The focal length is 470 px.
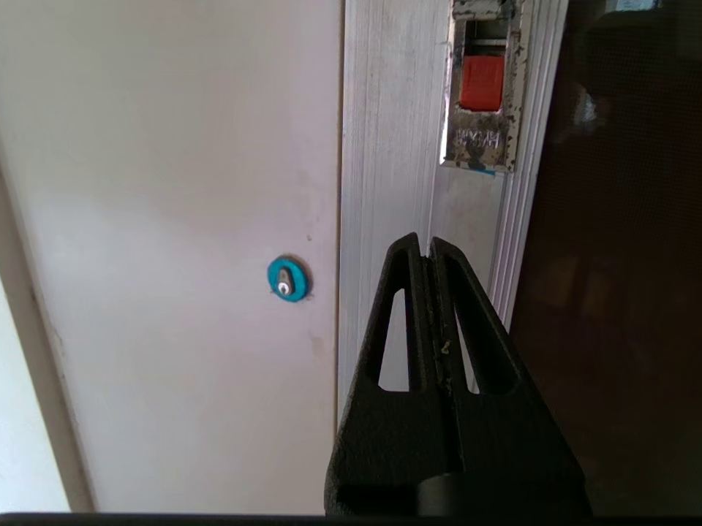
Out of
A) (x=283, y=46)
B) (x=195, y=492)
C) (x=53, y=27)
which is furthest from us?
(x=195, y=492)

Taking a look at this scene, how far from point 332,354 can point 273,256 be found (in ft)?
0.41

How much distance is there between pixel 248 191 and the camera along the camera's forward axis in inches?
19.55

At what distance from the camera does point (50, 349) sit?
823mm

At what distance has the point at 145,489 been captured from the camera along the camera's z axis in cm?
81.8

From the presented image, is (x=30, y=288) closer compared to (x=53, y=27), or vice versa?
(x=53, y=27)

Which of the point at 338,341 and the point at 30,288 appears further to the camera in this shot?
the point at 30,288

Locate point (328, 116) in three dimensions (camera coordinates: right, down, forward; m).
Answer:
(-0.020, -0.130, 0.419)

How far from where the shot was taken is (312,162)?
447mm

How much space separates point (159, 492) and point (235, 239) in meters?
0.52

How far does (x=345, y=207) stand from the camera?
44.0 centimetres

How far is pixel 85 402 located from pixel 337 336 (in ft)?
1.82

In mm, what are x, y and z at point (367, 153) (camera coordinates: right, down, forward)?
(14, -94, 405)

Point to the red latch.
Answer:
(482, 82)

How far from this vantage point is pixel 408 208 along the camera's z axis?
1.287 ft

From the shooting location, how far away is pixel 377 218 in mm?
417

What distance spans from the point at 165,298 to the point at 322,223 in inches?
10.88

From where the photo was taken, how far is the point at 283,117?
444mm
